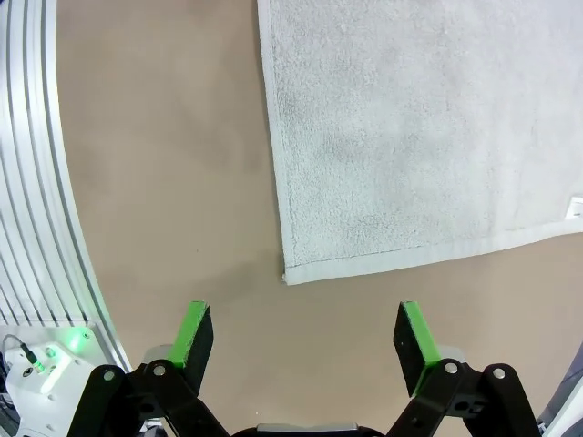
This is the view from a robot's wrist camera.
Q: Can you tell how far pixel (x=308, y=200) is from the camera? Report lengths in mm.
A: About 214mm
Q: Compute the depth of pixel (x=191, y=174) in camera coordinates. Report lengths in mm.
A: About 199mm
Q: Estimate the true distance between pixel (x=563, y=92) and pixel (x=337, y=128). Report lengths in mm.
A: About 220mm
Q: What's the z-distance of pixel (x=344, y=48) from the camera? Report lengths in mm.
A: About 181mm
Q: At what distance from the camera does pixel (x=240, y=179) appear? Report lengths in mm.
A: About 204mm
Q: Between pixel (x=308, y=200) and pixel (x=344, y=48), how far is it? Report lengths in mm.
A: About 101mm
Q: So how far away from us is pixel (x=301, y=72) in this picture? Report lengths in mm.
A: About 184mm
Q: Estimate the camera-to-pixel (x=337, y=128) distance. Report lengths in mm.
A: About 199mm
